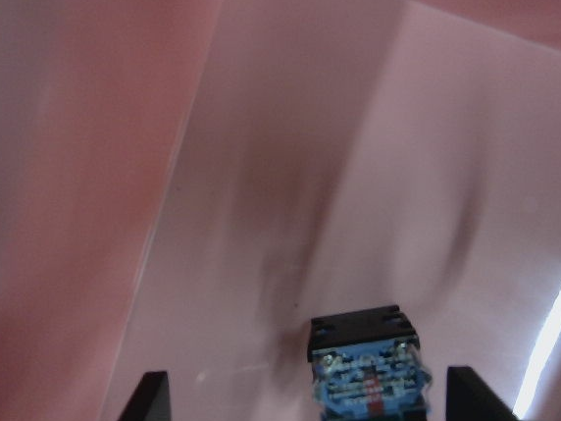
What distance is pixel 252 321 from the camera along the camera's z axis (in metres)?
0.167

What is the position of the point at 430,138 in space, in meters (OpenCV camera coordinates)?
(0.051, -0.024, 0.157)

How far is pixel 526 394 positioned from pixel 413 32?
0.135 metres

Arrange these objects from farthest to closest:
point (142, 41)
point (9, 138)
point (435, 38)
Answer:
point (435, 38) > point (142, 41) > point (9, 138)

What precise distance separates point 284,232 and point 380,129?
0.159ft

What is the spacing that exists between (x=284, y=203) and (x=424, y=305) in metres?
0.062

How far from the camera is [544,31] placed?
0.141 meters

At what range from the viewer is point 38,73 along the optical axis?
87 millimetres

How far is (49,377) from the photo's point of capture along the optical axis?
0.133m

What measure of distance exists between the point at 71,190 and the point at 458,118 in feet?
0.403

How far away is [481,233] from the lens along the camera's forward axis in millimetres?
160

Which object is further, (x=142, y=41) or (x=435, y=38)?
(x=435, y=38)

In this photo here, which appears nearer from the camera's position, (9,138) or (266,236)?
(9,138)

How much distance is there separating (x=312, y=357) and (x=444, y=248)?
2.40 inches

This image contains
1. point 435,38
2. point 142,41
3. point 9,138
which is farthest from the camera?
point 435,38

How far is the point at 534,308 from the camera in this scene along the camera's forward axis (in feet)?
0.535

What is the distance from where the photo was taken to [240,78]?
156mm

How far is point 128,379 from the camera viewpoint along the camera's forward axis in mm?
172

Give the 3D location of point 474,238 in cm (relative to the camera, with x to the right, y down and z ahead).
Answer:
(6.8, 1.0, 16.1)

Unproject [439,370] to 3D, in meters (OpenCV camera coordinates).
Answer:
(0.058, 0.059, 0.168)

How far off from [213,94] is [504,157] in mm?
102

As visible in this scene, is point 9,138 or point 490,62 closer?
point 9,138

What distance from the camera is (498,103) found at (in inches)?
6.07
